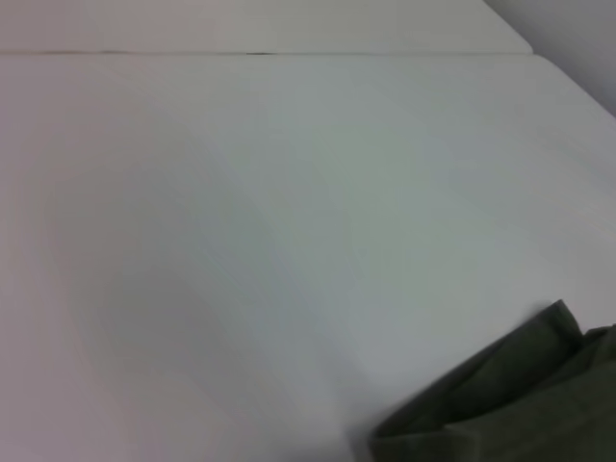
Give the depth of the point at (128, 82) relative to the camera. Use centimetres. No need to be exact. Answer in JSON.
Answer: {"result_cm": 33}
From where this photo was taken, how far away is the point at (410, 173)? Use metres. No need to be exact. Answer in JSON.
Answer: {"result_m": 0.40}
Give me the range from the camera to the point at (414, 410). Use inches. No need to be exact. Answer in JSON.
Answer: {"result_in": 10}
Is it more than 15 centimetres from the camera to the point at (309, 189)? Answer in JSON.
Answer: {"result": true}
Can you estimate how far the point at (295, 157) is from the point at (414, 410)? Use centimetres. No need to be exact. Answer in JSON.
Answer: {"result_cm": 16}
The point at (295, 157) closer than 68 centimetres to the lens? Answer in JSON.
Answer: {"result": true}
